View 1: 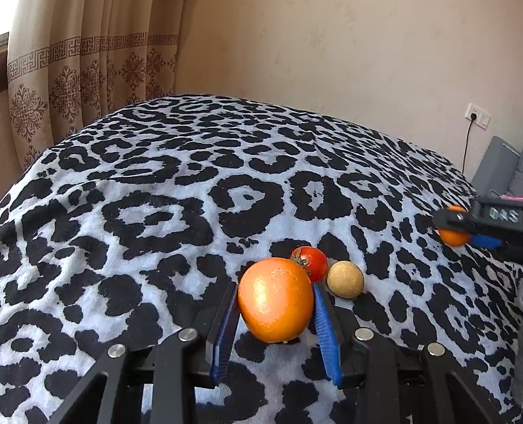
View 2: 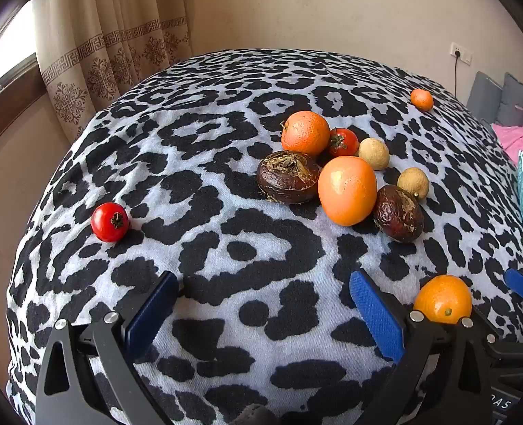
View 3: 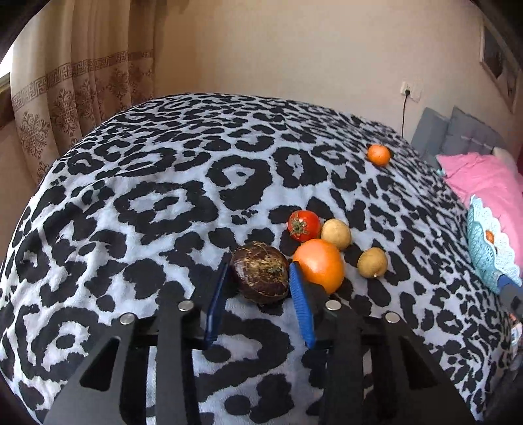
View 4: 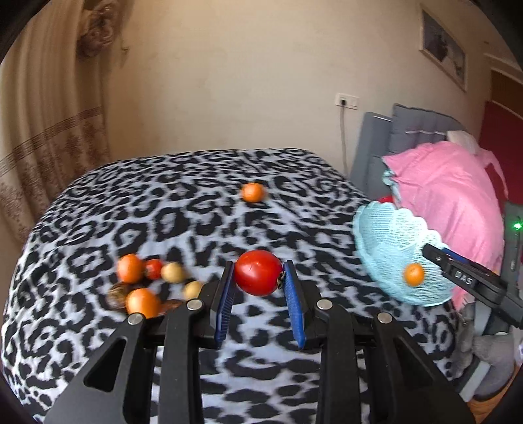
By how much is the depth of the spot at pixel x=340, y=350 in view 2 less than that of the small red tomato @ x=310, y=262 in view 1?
75 millimetres
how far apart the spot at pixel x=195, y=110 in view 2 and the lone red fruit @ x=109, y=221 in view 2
151 millimetres
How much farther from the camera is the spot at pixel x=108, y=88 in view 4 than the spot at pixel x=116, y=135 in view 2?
581 millimetres
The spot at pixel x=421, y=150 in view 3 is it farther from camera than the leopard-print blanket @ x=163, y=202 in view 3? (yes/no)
Yes
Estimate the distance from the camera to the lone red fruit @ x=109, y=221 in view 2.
112 millimetres
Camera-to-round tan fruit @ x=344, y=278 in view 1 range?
152 millimetres
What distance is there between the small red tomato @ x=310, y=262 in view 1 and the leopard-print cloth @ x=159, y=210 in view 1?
130 millimetres
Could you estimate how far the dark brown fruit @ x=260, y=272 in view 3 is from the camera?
114 millimetres
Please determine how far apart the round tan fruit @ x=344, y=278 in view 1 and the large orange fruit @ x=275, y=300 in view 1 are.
75 millimetres
